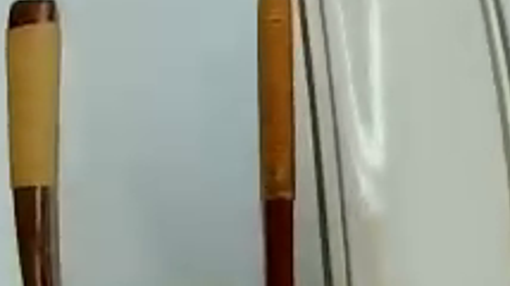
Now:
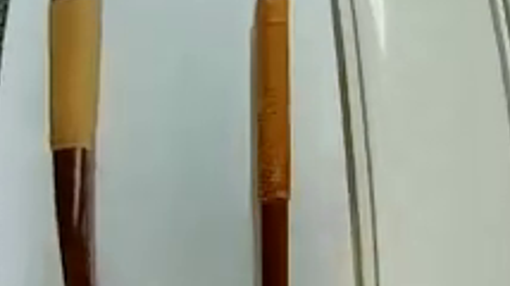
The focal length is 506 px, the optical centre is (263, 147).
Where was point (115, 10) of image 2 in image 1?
[81, 24]
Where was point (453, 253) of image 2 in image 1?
[440, 273]
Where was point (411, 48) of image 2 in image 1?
[391, 51]
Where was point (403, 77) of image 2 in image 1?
[383, 83]
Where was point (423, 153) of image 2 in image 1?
[405, 165]
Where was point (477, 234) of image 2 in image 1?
[467, 252]
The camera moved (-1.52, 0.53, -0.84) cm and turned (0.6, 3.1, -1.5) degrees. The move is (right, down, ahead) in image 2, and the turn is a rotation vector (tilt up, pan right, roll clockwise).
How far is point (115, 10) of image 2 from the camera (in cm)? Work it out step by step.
Match in image 1: (81, 24)
Lens distortion: too large to triangulate
Estimated depth ≈ 14.5 cm
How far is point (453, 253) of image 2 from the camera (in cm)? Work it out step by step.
Match in image 1: (440, 273)
Lens distortion: too large to triangulate
Estimated depth ≈ 13.4 cm
